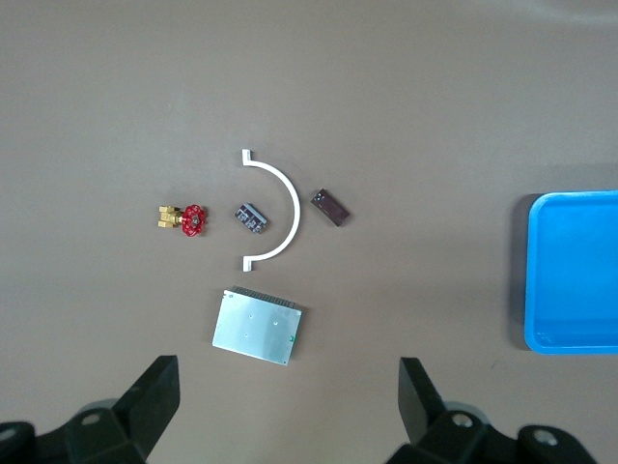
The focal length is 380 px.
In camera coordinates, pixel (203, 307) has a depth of 65 centimetres.
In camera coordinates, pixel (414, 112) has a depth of 60 centimetres.
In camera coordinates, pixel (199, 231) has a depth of 62 centimetres.
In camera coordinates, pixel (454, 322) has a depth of 64 centimetres.
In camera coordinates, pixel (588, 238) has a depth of 61 centimetres.
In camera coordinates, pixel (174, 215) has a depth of 61 centimetres.
